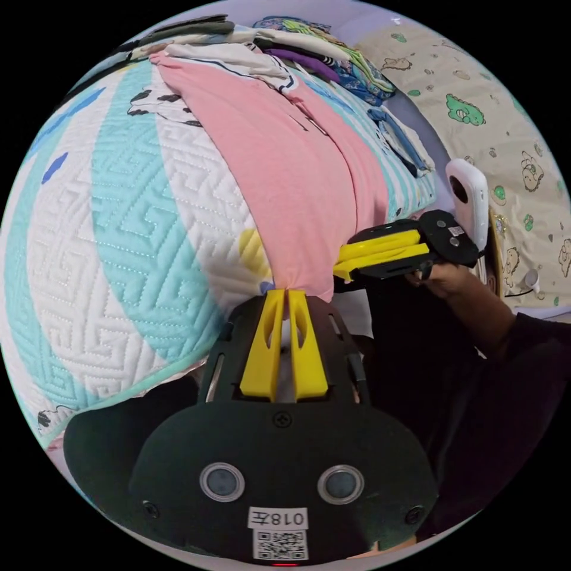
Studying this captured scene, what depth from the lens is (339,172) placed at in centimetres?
23.5

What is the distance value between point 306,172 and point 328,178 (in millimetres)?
46

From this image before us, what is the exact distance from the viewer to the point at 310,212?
0.205 meters

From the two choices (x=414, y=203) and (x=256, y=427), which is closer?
(x=256, y=427)

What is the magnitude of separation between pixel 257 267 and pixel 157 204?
12.3 centimetres

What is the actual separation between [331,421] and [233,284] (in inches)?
6.12

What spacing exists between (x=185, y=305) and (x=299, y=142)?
261 mm

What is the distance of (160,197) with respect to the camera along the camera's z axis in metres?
0.110

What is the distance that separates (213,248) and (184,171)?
0.086 m

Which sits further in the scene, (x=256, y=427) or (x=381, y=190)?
(x=381, y=190)

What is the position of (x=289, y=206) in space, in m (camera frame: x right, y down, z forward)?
(0.003, -0.102, 0.189)

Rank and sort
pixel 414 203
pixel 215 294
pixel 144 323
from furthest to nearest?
1. pixel 414 203
2. pixel 215 294
3. pixel 144 323

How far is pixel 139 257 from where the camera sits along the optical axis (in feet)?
0.344

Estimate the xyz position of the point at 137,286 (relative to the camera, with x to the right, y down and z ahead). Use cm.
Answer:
(-12.4, -0.3, 10.7)

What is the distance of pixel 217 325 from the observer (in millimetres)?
179

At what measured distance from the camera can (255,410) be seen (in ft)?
0.163

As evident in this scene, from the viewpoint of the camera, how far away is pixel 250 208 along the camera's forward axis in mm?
164

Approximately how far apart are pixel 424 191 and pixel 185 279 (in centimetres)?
118.3

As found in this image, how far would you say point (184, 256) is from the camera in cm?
13.2

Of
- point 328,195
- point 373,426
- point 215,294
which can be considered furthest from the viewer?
point 328,195

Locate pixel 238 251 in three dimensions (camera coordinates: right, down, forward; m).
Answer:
(-0.051, -0.041, 0.168)

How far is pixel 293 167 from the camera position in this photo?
0.185 meters

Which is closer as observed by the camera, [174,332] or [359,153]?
[174,332]
